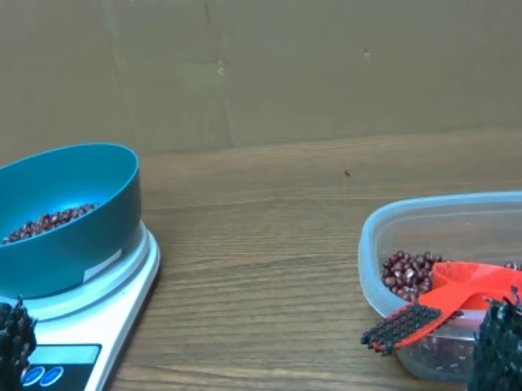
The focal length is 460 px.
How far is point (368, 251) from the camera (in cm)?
28.4
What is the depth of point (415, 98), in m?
0.584
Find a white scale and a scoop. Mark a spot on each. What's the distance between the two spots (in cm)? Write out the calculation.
White scale: pixel (88, 316), depth ≈ 34.4 cm
Scoop: pixel (470, 283), depth ≈ 26.7 cm
Offset across the image ≈ 25.7 cm
Depth offset = 34.4 − 26.7 = 7.7 cm
Straight-line distance = √(offset across the image² + depth offset²) = √(25.7² + 7.7²) = 26.8 cm
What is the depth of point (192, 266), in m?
0.421
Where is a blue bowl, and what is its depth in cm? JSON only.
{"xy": [75, 175], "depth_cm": 45.4}
